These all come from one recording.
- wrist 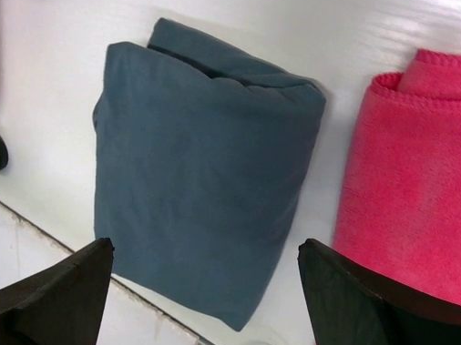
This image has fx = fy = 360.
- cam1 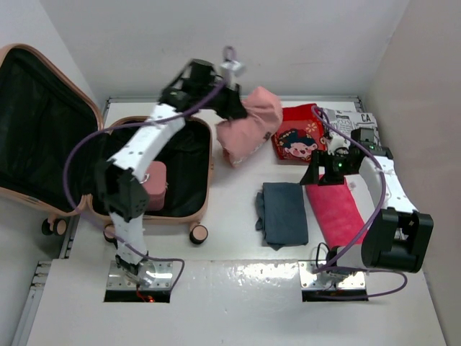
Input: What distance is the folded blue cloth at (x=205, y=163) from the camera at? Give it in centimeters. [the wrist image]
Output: 24.2 cm
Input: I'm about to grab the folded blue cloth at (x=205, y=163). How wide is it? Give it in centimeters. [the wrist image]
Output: 15.4 cm
